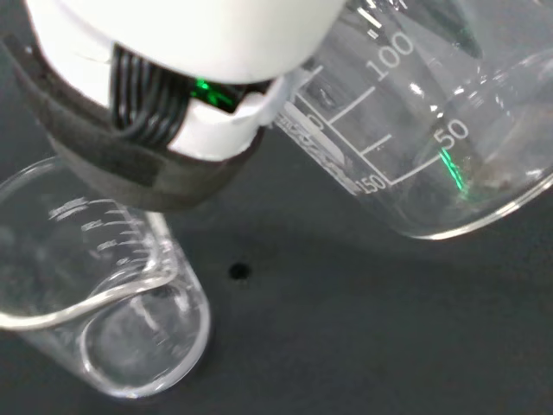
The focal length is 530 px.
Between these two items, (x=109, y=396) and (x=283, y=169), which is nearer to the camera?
(x=109, y=396)

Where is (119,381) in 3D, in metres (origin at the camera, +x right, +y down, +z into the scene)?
(-0.075, 0.082, 0.251)

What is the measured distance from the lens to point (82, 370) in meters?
0.255

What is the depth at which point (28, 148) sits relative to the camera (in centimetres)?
34.3

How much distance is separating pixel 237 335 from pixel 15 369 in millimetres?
109

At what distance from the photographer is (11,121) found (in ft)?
1.177

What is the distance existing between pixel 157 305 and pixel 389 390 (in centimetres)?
12.0

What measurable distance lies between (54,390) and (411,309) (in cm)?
17.4

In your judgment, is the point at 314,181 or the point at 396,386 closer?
the point at 396,386

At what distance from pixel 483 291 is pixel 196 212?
6.20 inches

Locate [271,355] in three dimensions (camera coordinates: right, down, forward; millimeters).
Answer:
(-3, 70, 251)

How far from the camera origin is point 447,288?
0.260m

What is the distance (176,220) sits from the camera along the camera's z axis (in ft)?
0.986

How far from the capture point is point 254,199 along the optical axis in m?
0.303

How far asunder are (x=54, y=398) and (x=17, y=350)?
0.034 meters

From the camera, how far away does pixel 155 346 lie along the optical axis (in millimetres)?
258

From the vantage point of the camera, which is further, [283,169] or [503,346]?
[283,169]

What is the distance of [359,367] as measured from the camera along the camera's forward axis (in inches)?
9.55

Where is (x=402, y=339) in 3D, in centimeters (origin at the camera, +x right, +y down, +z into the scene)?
(5.8, 6.1, 24.8)

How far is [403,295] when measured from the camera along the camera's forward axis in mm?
260
